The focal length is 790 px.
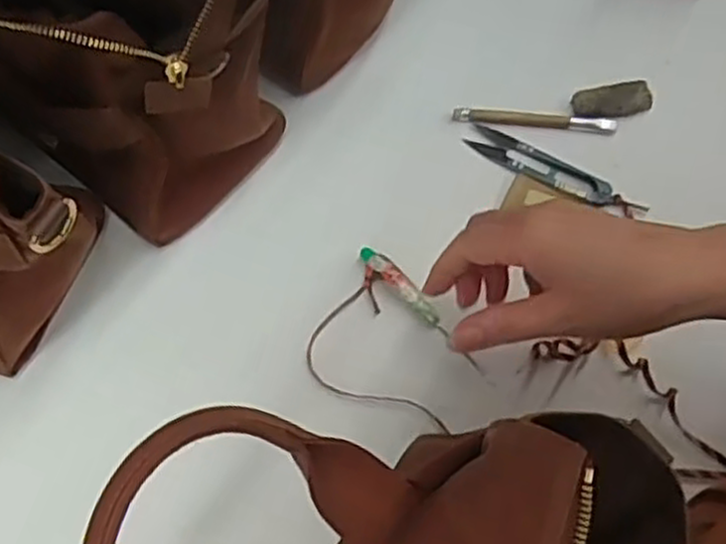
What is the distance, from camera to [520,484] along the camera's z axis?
28.6 cm

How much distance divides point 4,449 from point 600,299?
0.373m

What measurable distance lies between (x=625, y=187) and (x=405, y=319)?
0.582 feet

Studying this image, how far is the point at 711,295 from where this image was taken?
360 millimetres

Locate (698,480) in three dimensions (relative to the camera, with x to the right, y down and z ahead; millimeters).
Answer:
(187, 118, 455)

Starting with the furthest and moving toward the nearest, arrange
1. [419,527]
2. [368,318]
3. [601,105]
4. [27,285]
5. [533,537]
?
[601,105]
[368,318]
[27,285]
[419,527]
[533,537]

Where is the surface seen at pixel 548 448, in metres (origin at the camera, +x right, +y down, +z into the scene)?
(0.065, 0.062, 0.282)

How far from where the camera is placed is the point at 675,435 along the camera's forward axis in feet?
1.538

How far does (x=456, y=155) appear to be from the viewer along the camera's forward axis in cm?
55.6

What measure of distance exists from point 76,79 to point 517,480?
28.8cm

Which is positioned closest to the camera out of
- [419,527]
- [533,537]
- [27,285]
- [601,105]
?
[533,537]

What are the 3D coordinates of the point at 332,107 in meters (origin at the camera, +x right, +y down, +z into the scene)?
(-0.023, -0.120, 0.576)

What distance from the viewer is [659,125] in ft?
1.860

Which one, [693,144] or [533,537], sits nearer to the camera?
[533,537]

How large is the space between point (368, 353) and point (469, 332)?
0.334ft

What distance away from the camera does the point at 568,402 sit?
1.597ft

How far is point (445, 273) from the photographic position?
43.0cm

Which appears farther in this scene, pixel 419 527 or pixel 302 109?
pixel 302 109

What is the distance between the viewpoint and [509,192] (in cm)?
54.3

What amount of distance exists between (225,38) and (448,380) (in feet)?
0.790

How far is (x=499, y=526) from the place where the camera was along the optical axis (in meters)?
0.289

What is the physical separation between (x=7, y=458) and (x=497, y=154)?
0.384 m
